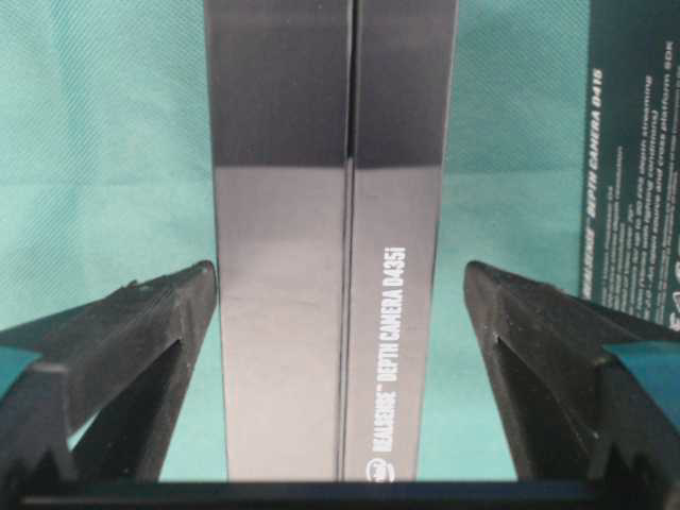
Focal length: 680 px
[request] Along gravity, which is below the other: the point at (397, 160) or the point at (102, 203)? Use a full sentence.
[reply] The one that's lower is the point at (102, 203).
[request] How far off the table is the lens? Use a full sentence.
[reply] The camera is 236 mm above the table.
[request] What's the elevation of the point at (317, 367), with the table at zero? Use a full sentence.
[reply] Relative to the table, the height of the point at (317, 367) is 94 mm.
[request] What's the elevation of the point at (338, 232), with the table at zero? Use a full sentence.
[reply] Relative to the table, the height of the point at (338, 232) is 93 mm.
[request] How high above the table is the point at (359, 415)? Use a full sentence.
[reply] The point at (359, 415) is 94 mm above the table.
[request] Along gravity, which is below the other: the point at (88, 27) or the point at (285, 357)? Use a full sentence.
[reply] Of the point at (88, 27) and the point at (285, 357), the point at (88, 27) is lower.
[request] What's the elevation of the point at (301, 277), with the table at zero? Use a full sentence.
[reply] Measured up from the table, the point at (301, 277) is at 93 mm.
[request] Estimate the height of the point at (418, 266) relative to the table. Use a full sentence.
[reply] The point at (418, 266) is 94 mm above the table.
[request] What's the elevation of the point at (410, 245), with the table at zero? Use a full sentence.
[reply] The point at (410, 245) is 94 mm above the table.
